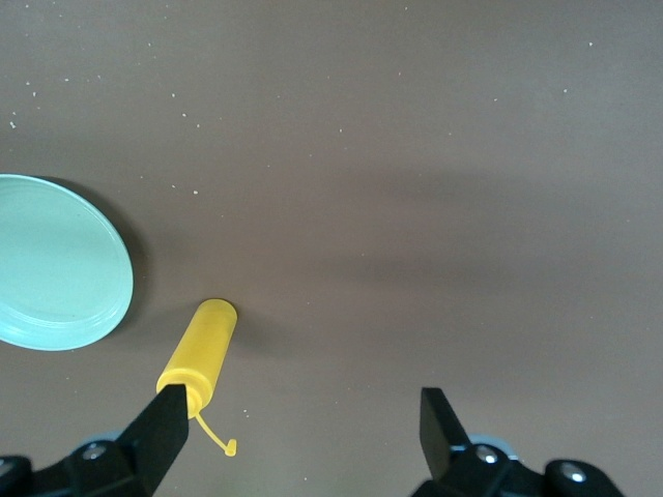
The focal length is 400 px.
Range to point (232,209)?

425 mm

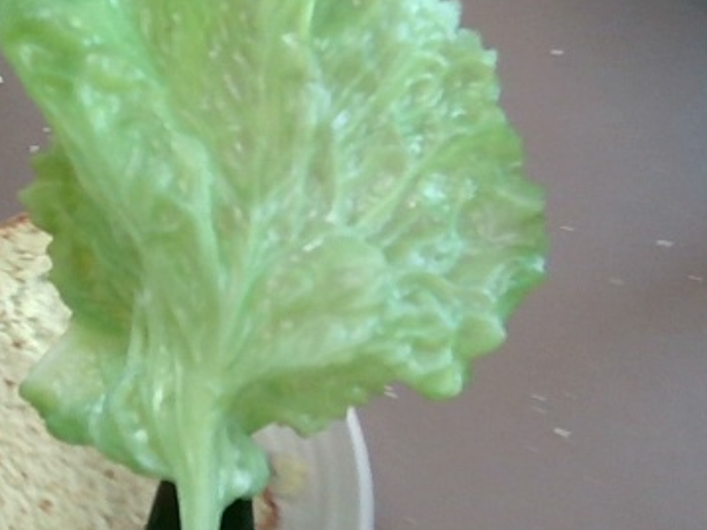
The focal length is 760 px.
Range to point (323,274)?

149 mm

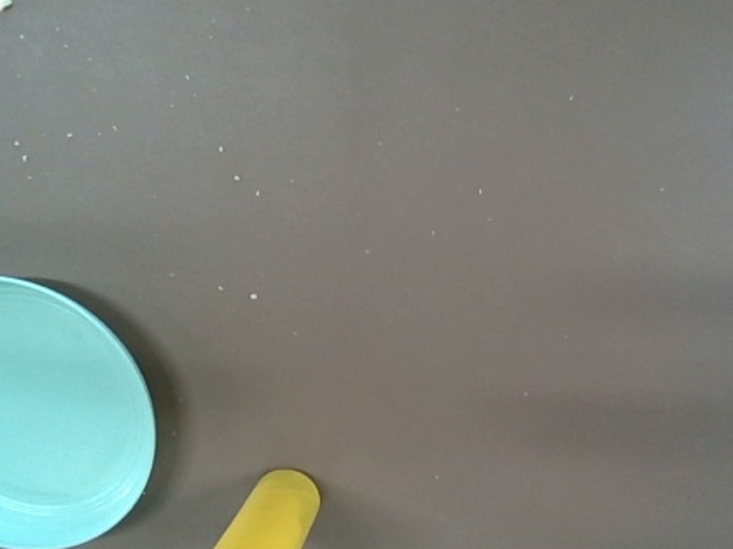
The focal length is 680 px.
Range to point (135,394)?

475 mm

